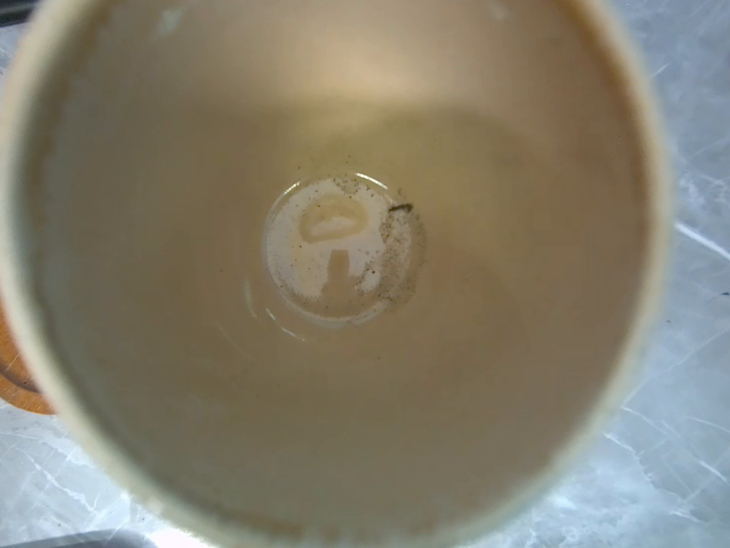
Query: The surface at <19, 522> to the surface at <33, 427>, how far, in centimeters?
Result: About 5.1 cm, straight-line.
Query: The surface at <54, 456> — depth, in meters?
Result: Somewhere near 0.176 m.
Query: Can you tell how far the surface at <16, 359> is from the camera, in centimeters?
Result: I'd say 16.6 cm.
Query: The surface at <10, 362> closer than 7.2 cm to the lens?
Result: no
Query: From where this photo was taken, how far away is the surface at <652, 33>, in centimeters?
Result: Depth: 19.6 cm.
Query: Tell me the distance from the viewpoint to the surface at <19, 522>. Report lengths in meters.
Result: Close to 0.175 m.
